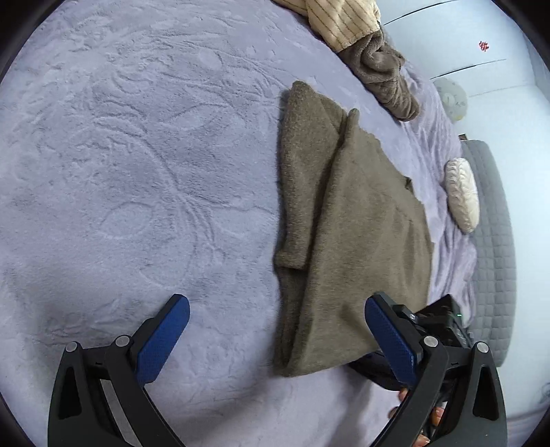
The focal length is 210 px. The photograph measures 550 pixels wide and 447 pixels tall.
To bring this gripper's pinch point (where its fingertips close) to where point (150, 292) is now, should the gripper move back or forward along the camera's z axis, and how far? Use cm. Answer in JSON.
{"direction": "back", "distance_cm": 4.0}

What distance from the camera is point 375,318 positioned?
0.311 ft

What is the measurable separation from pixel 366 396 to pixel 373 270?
18.4 centimetres

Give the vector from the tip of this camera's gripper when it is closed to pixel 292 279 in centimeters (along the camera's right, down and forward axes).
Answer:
(1.1, -0.4, 1.4)

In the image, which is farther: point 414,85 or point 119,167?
point 414,85

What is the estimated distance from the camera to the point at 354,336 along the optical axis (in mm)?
155

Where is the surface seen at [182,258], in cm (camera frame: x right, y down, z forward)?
(-5.0, 1.2, 10.3)

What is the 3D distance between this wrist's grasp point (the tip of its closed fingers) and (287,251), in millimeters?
27

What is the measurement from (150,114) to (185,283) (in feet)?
0.322

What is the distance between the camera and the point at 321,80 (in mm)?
217

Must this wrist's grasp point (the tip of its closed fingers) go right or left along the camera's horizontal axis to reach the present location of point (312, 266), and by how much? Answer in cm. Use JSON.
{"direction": "right", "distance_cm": 2.4}

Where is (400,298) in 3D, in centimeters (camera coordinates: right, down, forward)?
(16.8, 8.6, 24.3)

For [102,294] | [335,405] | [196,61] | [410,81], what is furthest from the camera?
[410,81]

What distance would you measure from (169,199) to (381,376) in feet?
0.803

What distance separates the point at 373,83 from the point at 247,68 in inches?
14.15

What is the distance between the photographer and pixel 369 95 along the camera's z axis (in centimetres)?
35.2

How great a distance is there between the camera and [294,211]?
14.7cm

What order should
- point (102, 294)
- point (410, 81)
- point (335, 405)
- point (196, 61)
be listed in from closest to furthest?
point (102, 294)
point (196, 61)
point (335, 405)
point (410, 81)

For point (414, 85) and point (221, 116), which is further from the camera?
point (414, 85)

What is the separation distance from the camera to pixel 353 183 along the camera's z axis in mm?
187

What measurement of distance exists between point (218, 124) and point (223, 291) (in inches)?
4.11

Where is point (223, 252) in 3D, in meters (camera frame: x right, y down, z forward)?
(-0.031, 0.011, 0.120)

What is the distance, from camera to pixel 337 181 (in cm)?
16.1

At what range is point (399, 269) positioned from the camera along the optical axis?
25.6 centimetres

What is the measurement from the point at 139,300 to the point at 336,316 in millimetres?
135

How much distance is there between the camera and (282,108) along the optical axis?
16.1 centimetres

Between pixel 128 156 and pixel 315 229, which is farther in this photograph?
pixel 315 229
